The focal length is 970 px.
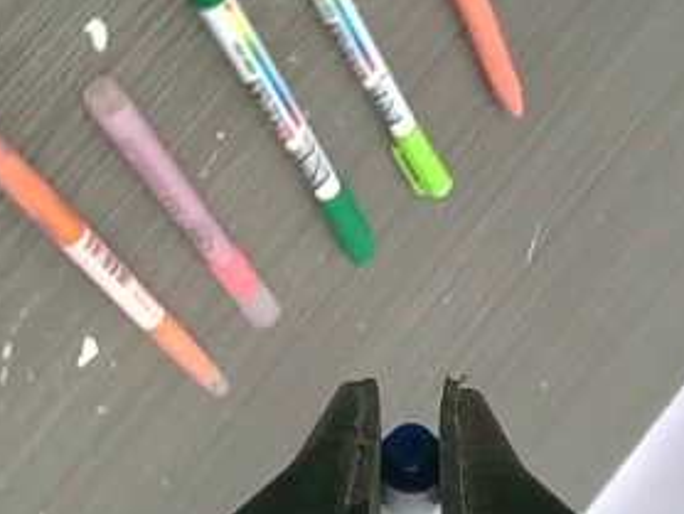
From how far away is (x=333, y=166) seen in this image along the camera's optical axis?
356 millimetres

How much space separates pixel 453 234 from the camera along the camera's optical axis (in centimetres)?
42.8

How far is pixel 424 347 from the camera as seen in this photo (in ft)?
1.502

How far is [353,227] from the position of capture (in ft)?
1.195

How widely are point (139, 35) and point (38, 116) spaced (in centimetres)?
3.6

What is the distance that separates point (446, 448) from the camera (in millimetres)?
110

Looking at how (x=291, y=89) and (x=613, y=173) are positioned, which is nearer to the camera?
(x=291, y=89)

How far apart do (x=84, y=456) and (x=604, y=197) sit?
296 millimetres

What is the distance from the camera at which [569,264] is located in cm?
51.4

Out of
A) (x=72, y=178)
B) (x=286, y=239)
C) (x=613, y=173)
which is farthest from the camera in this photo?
(x=613, y=173)

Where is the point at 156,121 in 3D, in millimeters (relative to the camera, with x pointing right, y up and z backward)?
(-55, 40, -296)

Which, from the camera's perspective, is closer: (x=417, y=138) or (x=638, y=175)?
(x=417, y=138)

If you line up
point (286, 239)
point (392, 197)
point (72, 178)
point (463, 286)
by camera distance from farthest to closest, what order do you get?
point (463, 286) → point (392, 197) → point (286, 239) → point (72, 178)

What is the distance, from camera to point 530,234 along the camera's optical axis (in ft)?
1.552

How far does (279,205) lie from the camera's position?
1.141 feet

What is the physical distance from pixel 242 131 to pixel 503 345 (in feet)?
0.784

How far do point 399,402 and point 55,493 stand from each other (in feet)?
0.586

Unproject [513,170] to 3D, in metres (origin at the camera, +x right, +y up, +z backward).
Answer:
(0.078, 0.039, -0.436)

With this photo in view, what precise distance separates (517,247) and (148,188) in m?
0.222

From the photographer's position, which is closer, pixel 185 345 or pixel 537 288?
pixel 185 345

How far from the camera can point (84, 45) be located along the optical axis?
10.58 inches

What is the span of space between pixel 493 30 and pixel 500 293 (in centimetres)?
15.8

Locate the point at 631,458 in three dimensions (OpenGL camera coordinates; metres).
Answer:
(0.233, -0.162, -0.758)
